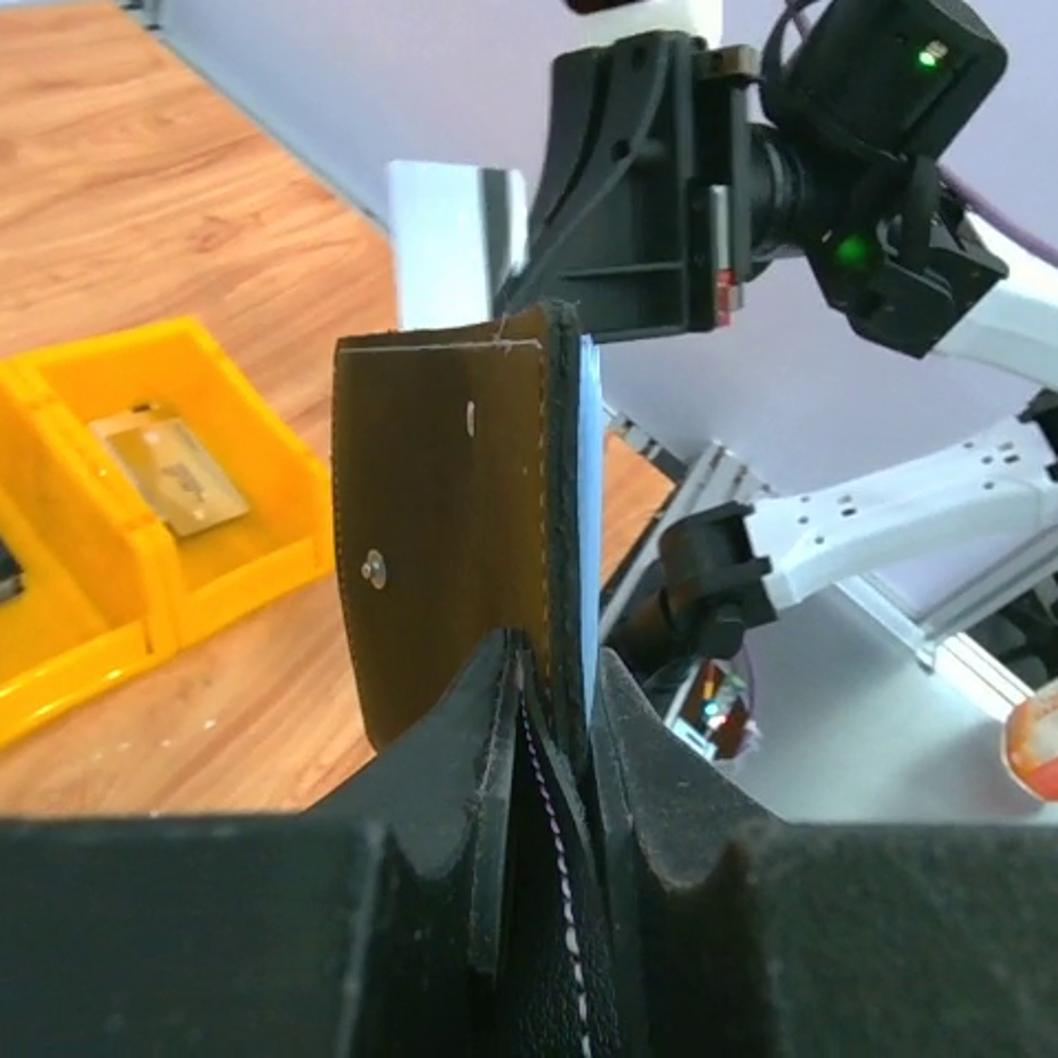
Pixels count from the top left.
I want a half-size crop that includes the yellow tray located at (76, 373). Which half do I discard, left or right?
Right
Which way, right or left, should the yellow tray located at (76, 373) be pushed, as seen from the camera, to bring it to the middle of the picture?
Right
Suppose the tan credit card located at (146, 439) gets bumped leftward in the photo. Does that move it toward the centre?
No
